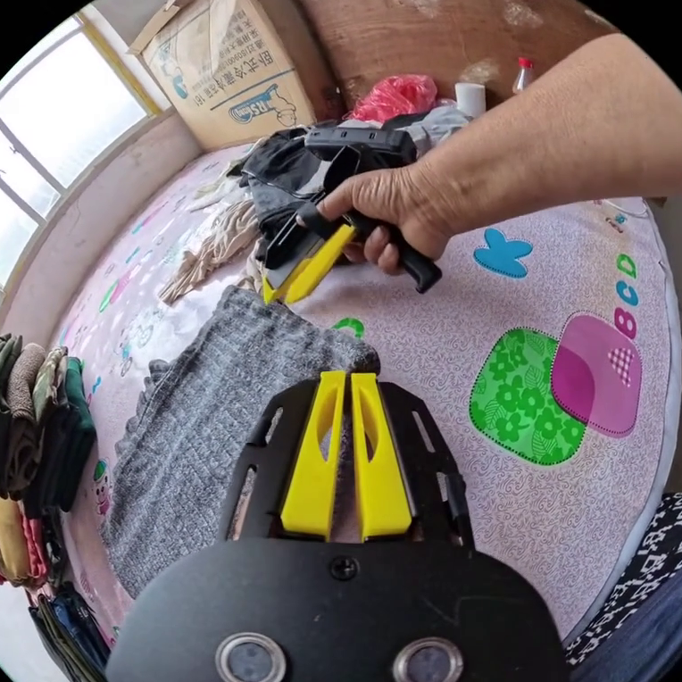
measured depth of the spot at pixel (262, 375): 31 centimeters
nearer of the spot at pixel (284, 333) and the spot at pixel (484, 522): the spot at pixel (484, 522)
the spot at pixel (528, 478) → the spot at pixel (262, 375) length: 34 centimeters
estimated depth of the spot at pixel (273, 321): 35 centimeters
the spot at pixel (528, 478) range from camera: 19 centimeters
